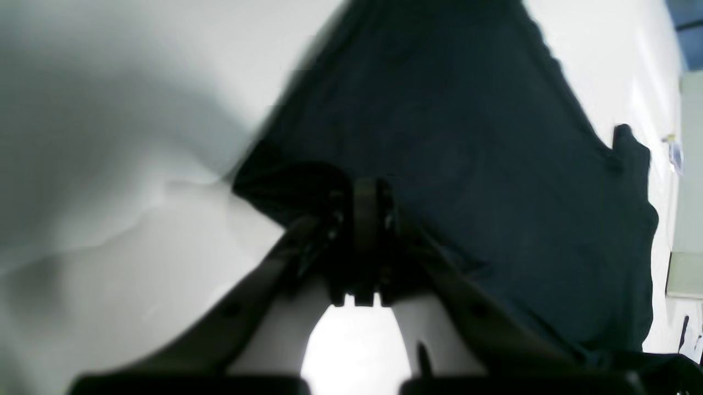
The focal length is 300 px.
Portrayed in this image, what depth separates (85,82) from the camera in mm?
124

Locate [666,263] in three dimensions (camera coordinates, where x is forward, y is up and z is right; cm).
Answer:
(59.0, -12.7, 62.3)

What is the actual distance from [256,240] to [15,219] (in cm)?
9.5

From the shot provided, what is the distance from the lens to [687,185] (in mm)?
652

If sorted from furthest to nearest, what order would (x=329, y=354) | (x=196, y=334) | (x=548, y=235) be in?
1. (x=548, y=235)
2. (x=329, y=354)
3. (x=196, y=334)

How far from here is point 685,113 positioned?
71.6 centimetres

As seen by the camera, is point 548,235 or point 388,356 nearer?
point 388,356

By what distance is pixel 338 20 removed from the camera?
7.46 inches

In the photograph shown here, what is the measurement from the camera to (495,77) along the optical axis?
28.8 centimetres

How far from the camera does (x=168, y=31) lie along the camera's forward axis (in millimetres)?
140

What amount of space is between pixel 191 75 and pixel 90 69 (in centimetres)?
3.9

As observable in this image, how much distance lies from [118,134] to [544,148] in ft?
1.223

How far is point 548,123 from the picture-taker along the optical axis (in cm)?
33.7

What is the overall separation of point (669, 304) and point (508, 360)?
0.825 m

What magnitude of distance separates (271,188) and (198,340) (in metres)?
0.120

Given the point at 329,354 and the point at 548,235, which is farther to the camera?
the point at 548,235

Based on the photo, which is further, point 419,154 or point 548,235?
point 548,235

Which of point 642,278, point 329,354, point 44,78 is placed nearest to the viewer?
point 44,78

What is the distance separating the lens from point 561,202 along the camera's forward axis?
0.349m

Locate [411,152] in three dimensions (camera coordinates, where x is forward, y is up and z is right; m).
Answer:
(0.232, 0.038, 0.042)

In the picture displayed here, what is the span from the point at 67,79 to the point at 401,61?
0.633ft

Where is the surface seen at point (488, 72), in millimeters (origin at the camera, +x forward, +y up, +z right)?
(283, 122, 125)

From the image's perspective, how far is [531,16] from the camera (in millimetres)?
333
